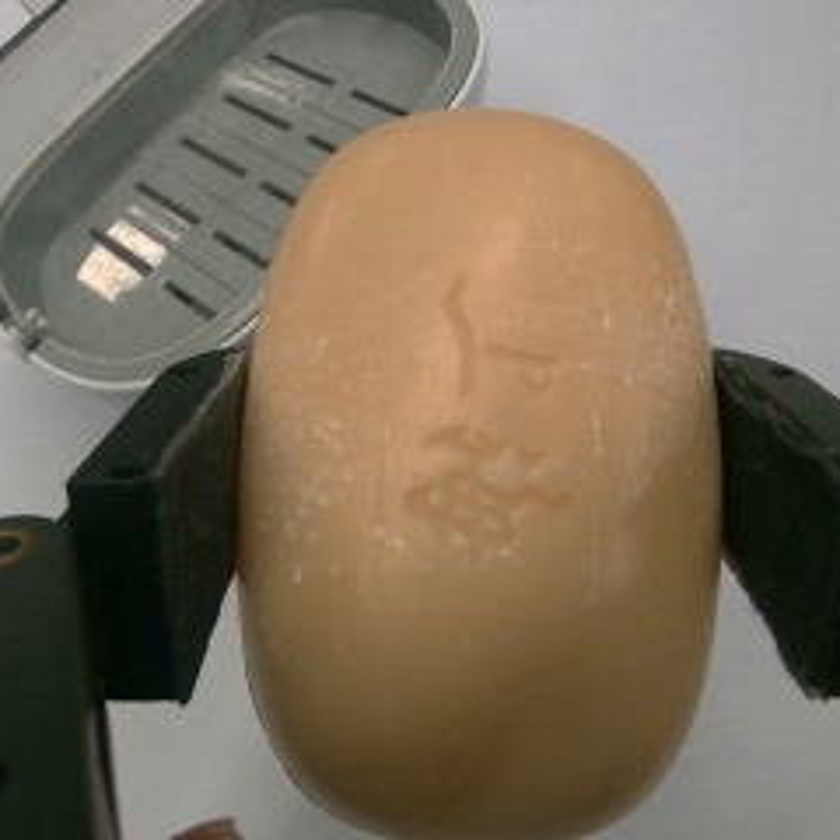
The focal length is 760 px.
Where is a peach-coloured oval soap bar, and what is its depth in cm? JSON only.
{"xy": [481, 453], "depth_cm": 7.6}
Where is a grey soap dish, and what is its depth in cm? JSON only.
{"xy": [141, 131], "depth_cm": 19.3}
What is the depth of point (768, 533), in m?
0.084
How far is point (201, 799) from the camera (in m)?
0.175
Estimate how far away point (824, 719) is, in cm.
17.6
